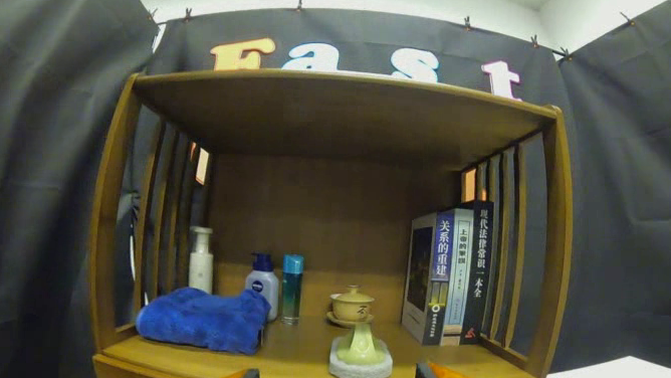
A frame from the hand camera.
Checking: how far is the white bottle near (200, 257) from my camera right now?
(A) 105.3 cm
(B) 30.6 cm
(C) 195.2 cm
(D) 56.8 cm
D

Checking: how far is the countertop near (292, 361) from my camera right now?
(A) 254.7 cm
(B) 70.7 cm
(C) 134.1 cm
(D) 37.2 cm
D

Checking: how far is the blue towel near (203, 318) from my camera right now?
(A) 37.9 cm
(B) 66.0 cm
A

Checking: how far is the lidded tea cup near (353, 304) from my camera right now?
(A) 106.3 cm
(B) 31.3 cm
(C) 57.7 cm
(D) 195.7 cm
C

